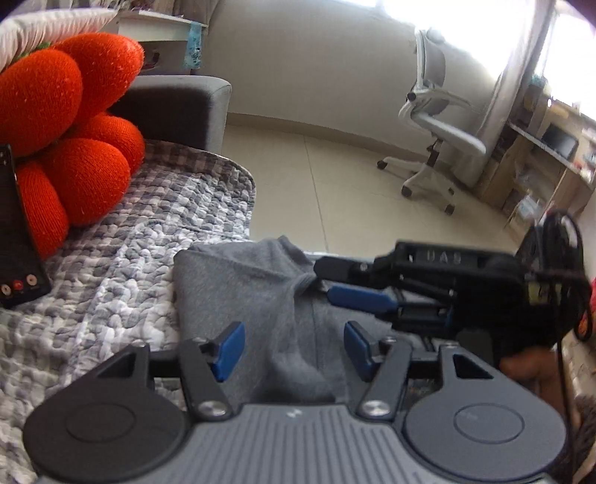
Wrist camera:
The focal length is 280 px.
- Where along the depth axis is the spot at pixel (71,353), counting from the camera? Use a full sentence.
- The range from the camera to the spot at pixel (71,353) is 15.9 cm.
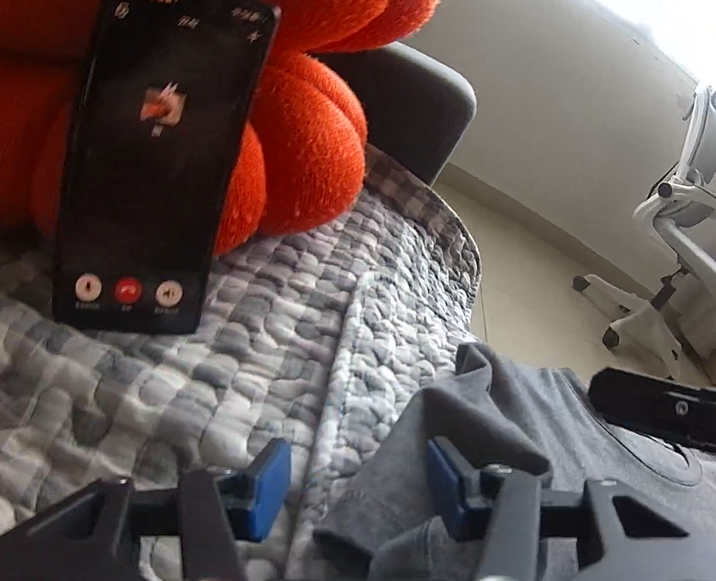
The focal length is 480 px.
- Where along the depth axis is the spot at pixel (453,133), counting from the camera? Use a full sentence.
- The range from the camera to the spot at pixel (453,133) is 47.3 cm.
